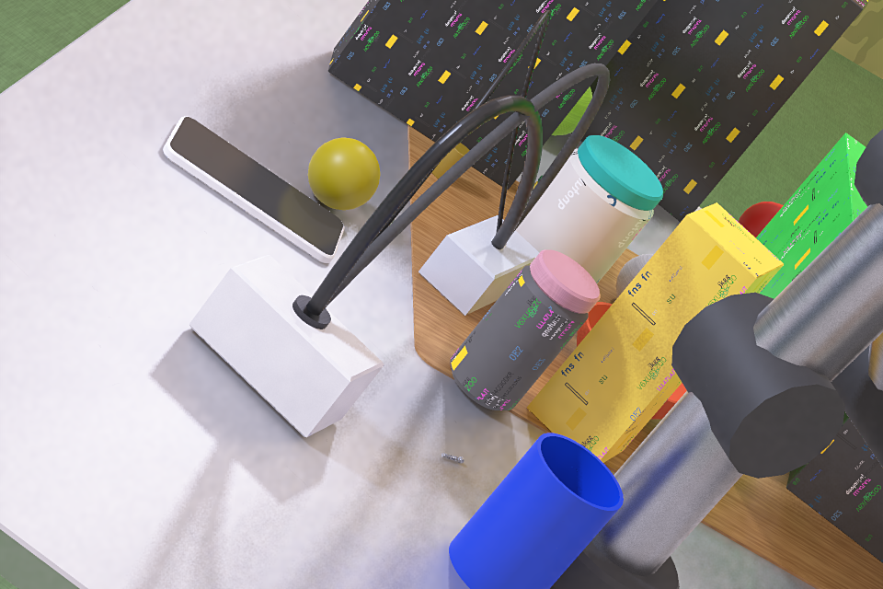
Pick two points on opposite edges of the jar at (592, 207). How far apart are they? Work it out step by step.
True size ≈ 8.1 cm
Edges: (555, 179), (634, 238)
Size in pixels = √((634 - 555)² + (238 - 179)²) = 99 px
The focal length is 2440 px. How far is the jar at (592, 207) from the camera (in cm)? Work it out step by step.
Depth = focal length × true size / size in pixels = 2440 × 8.1 / 99 = 199.6 cm
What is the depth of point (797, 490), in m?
2.040
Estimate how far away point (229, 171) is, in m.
1.847
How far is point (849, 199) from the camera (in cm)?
206.7
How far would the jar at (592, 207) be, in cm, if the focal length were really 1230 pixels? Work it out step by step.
Depth = focal length × true size / size in pixels = 1230 × 8.1 / 99 = 100.6 cm
